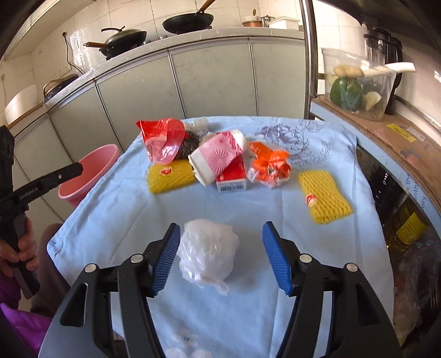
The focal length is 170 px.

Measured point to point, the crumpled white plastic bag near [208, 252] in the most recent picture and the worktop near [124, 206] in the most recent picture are one hundred eighty-nine millimetres apart.
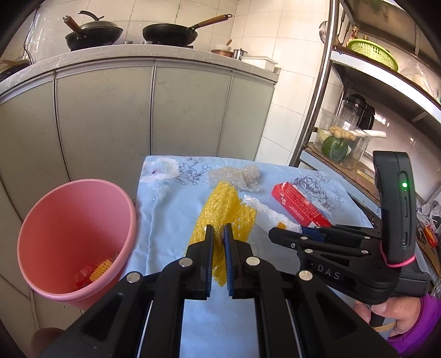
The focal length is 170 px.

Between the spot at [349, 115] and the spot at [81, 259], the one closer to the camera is the spot at [81, 259].
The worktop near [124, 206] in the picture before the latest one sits two hundred forty-four millimetres from the camera.
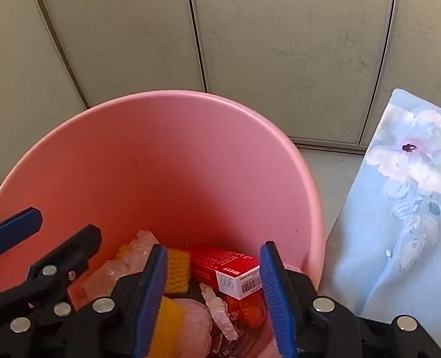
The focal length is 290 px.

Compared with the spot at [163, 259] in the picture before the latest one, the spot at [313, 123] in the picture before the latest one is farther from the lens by three hundred nine millimetres.
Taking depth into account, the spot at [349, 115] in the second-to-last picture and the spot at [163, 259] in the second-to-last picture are eight hundred twenty-six millimetres apart.
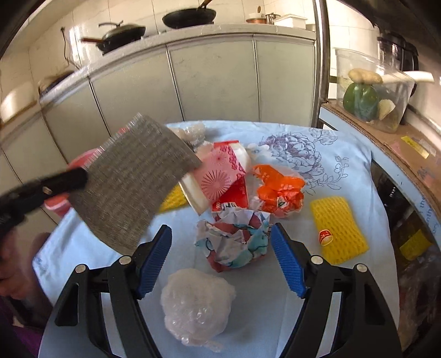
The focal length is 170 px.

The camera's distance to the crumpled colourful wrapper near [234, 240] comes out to one hundred thirty-two millimetres.
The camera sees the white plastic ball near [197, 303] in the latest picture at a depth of ninety millimetres.
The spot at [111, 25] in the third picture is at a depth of five hundred fifty-four millimetres.
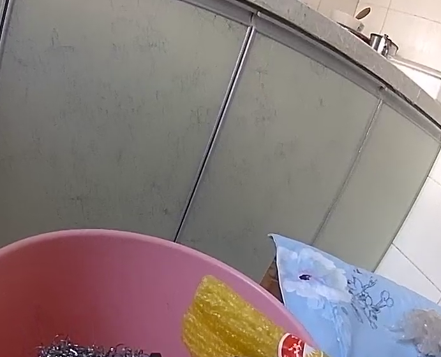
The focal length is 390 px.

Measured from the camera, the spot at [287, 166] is eight hundred thirty-nine millimetres away.
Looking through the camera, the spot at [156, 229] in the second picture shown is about two hundred eleven millimetres away.
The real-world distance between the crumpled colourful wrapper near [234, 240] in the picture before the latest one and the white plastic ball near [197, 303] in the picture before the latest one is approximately sixty millimetres.
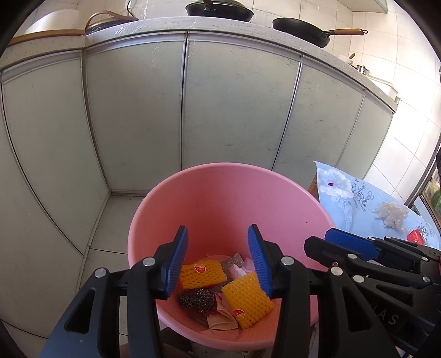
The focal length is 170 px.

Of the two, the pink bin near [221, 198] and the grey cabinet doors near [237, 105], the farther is the grey cabinet doors.
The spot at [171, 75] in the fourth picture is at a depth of six hundred twenty-one millimetres.
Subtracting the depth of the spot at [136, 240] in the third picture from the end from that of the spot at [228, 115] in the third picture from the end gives six hundred ninety-one millimetres.
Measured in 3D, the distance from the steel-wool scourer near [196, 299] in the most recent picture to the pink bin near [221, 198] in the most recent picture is one hundred sixty-two millimetres.
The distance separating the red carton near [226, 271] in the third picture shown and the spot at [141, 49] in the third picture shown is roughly five hundred forty-seven millimetres.
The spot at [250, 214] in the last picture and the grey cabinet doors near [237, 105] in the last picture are four hundred twenty-three millimetres apart.
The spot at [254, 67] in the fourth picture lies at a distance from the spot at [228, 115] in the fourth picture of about two hundred eighty-two millimetres.
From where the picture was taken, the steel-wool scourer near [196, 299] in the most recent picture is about two hundred fourteen millimetres away.
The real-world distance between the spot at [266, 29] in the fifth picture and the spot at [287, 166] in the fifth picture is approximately two hundred ninety-four millimetres.
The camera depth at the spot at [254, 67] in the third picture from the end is six hundred seventy-one millimetres.
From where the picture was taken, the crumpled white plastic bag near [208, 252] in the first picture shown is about one hundred twenty-nine millimetres away.
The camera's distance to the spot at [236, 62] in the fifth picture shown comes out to six hundred eighty-three millimetres.
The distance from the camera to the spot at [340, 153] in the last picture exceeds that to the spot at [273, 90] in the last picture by two hundred millimetres.
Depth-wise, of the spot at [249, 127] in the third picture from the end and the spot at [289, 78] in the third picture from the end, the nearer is the spot at [249, 127] in the third picture from the end.
